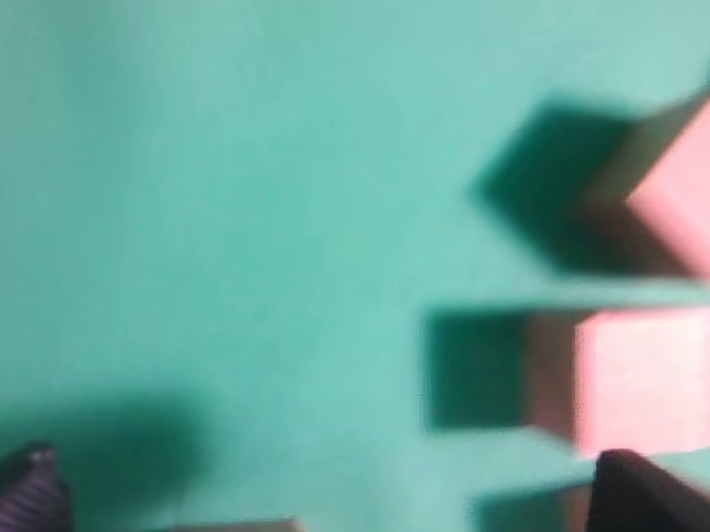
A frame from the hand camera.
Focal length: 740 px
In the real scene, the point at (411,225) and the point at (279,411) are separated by 2 in, point to point.
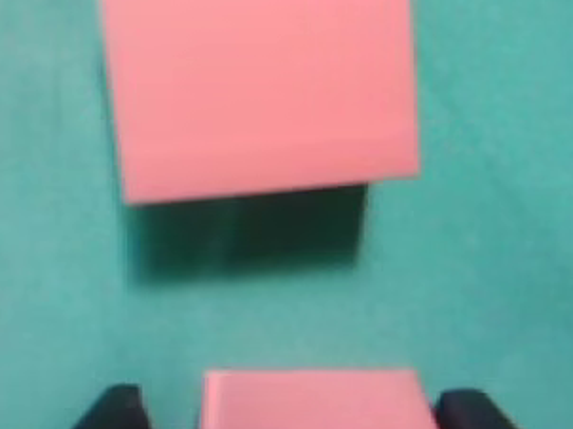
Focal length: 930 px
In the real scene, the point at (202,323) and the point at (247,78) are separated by 2 in, point to point.
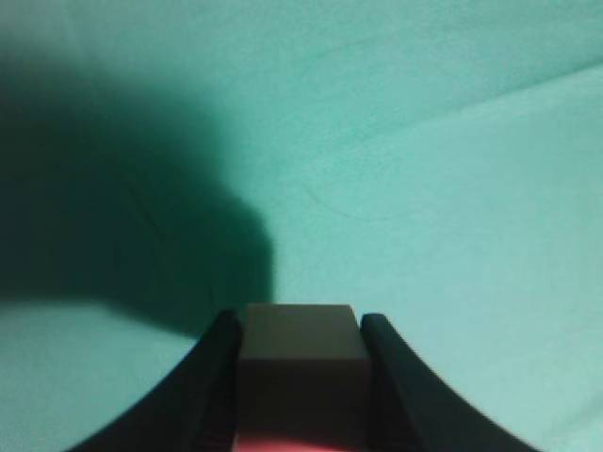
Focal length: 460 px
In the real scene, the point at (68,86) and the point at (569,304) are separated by 8 in, point to point.
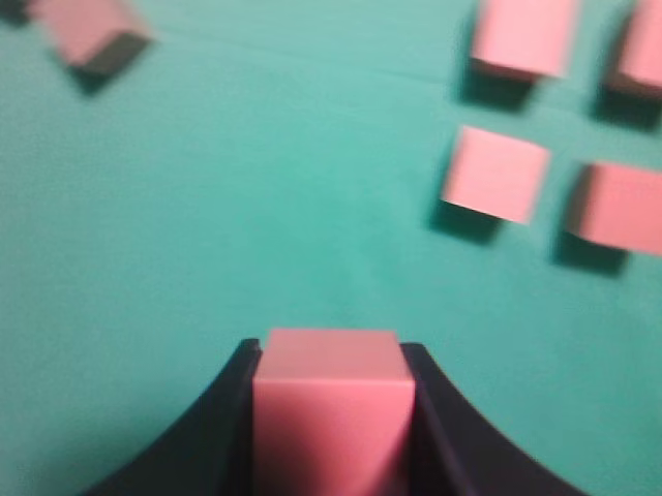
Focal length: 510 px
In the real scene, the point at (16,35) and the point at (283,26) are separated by 6 in, point to point.
